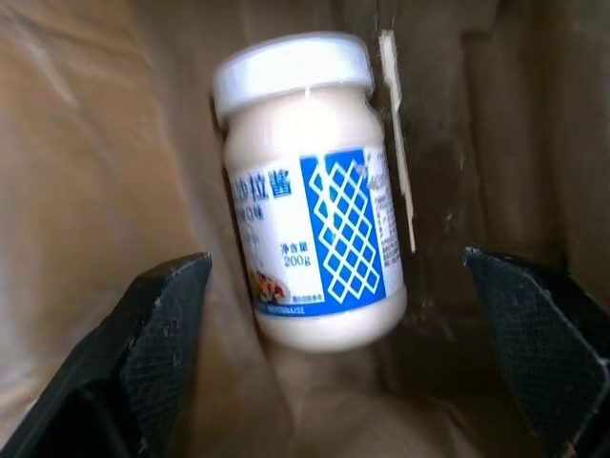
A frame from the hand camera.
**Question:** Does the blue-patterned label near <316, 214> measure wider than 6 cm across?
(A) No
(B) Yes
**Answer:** A

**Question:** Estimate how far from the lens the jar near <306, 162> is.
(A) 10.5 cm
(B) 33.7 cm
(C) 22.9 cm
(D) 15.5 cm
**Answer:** A

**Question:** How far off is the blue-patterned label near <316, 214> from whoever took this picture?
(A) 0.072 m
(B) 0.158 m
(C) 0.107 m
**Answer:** C

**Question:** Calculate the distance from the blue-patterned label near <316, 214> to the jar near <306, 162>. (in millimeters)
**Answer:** 15 mm

